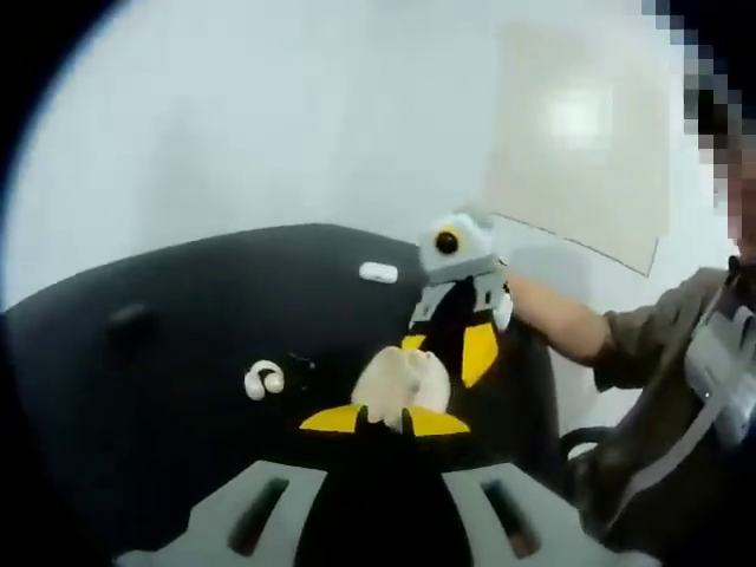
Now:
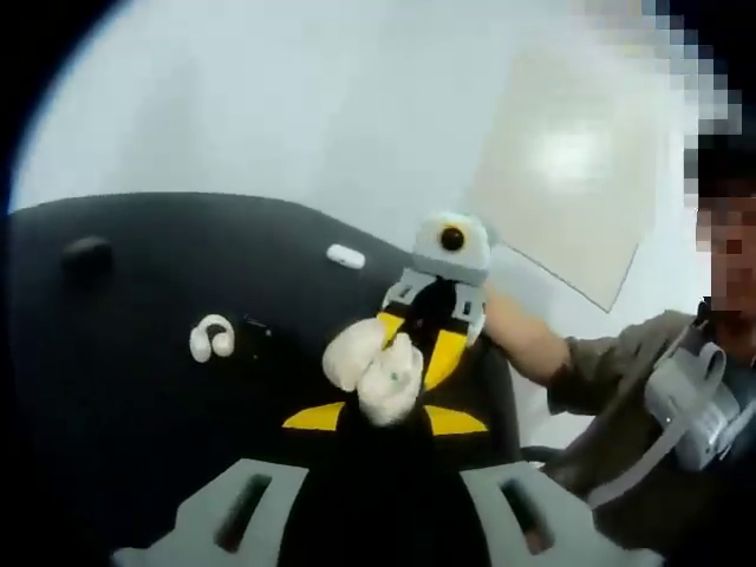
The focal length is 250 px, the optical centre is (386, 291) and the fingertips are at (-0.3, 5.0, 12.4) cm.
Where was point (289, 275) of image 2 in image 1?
[327, 304]
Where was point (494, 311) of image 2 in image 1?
[524, 296]
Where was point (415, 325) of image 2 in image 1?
[446, 330]
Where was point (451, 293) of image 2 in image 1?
[472, 289]
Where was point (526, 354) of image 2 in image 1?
[564, 336]
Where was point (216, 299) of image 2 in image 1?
[259, 341]
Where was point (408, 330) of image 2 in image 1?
[431, 342]
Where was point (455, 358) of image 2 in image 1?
[491, 348]
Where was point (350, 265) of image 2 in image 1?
[384, 280]
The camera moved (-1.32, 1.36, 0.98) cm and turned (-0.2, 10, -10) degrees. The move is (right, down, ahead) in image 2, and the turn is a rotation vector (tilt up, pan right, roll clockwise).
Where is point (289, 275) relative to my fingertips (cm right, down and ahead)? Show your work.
Match in image 1: (327, 304)
Lens distortion: too large to triangulate
Depth ≈ 25.2 cm
Right of the camera ≈ -10.3 cm
Down from the camera ≈ -1.7 cm
From the fingertips = (right, down, depth) - fingertips = (-10.3, -1.7, 25.2) - (-0.3, 5.0, 12.4) = (-10.0, -6.7, 12.8) cm
Would closing now pinch that exact spot? no
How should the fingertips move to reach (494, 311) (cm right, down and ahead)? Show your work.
Match in image 1: (524, 296)
Lens distortion: too large to triangulate
Depth ≈ 29.9 cm
Right of the camera ≈ 13.8 cm
Down from the camera ≈ 2.5 cm
From the fingertips = (right, down, depth) - fingertips = (13.8, 2.5, 29.9) - (-0.3, 5.0, 12.4) = (14.1, -2.5, 17.5) cm
Would closing now pinch that exact spot? no
